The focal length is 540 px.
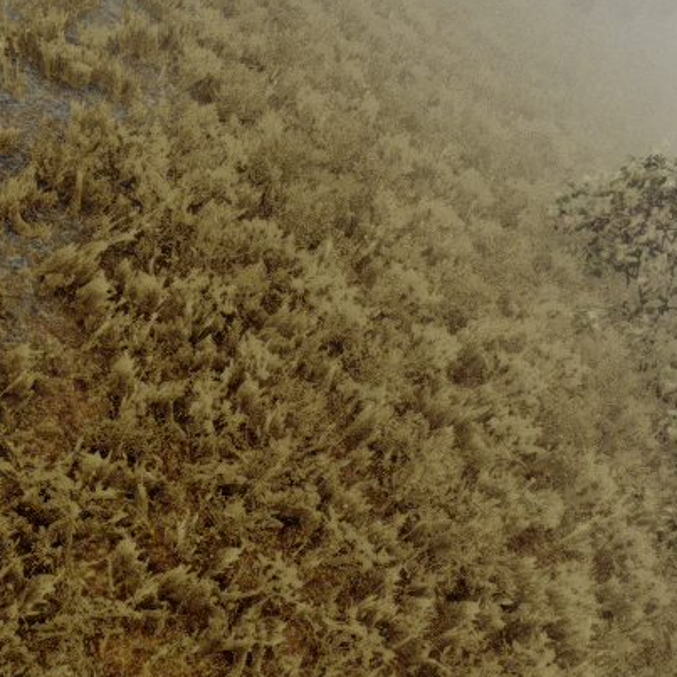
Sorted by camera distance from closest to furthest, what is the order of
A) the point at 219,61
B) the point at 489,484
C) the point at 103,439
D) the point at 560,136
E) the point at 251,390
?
the point at 103,439
the point at 251,390
the point at 489,484
the point at 219,61
the point at 560,136

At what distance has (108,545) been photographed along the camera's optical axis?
10.2 ft

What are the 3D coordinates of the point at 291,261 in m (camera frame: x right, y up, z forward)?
(-0.46, 0.74, 5.33)

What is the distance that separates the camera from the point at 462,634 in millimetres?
3510

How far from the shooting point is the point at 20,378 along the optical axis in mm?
3262

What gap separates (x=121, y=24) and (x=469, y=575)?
6503mm

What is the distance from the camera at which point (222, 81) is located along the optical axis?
648 cm

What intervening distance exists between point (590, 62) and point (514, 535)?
20073 millimetres

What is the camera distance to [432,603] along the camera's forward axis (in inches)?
146

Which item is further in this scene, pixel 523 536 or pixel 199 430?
pixel 523 536

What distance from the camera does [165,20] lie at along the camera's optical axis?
655 cm

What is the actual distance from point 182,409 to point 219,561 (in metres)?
1.13

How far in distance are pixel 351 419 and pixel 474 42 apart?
1170cm

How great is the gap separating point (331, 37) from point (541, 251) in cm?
452

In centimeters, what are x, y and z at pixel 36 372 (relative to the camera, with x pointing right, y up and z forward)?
(-185, -22, 327)

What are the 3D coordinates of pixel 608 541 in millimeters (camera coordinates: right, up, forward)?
(2637, -1997, 5151)

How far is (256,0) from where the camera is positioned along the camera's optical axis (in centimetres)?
833

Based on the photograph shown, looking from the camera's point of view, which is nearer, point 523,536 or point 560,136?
point 523,536

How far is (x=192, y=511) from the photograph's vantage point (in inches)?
137

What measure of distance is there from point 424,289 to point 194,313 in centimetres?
230

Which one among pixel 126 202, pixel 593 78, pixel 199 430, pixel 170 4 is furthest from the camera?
pixel 593 78

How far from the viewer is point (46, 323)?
12.3 ft

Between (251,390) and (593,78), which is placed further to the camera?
(593,78)
